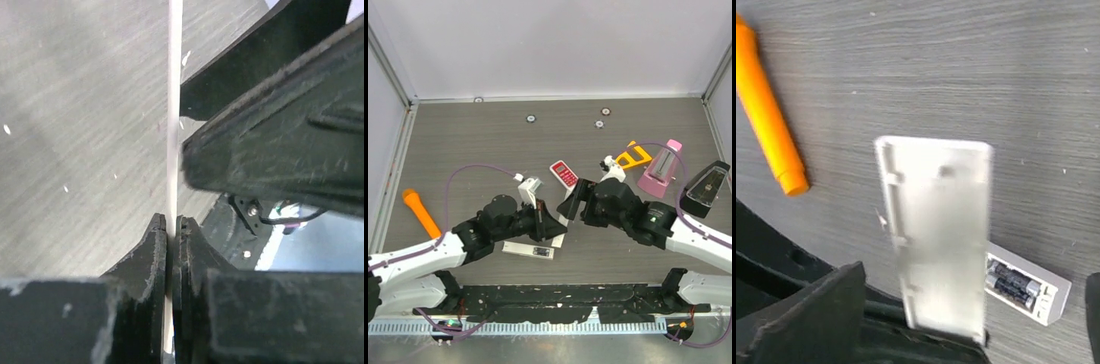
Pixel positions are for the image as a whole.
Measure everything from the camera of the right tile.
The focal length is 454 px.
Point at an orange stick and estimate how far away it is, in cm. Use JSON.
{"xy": [756, 97], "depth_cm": 49.8}
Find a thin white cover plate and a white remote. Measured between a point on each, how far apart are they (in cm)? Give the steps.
Thin white cover plate: pixel (942, 239), depth: about 13.4 cm
White remote: pixel (1047, 296), depth: about 30.3 cm
Gap across the image: about 6.9 cm
Depth gap = 30.3 - 13.4 = 16.9 cm
Distance = sqrt(gap across the image^2 + depth gap^2) = sqrt(6.9^2 + 16.9^2) = 18.3 cm
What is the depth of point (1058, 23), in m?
0.298
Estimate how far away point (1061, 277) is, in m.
0.316
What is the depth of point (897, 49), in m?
0.393
